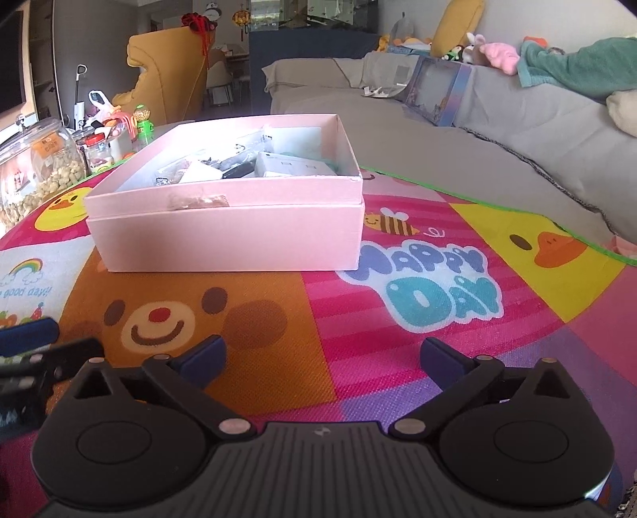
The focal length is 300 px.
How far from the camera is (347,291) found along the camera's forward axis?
0.620 ft

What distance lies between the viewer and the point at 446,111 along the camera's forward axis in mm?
923

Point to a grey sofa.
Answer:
[458,131]

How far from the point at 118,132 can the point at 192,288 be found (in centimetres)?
89.6

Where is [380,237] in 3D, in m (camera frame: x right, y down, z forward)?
(0.047, -0.025, 0.239)

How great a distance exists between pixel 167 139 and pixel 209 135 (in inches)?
2.03

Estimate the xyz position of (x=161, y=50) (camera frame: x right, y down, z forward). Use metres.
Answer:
(-0.973, -1.329, 1.240)

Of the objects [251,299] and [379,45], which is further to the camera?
[379,45]

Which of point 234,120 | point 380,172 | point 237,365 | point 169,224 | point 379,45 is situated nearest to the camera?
point 237,365

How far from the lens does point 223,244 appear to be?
0.599 feet

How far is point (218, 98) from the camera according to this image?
3230mm

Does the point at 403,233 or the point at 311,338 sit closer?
the point at 311,338

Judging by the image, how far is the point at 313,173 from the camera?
0.251 metres

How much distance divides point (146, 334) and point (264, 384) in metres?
0.083

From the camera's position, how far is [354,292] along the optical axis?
18.7 centimetres

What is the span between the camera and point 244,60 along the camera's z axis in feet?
10.335

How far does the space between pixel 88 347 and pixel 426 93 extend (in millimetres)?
1352

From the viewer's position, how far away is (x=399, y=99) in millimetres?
1210

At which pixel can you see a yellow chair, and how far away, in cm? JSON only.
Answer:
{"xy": [167, 67], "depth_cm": 135.2}
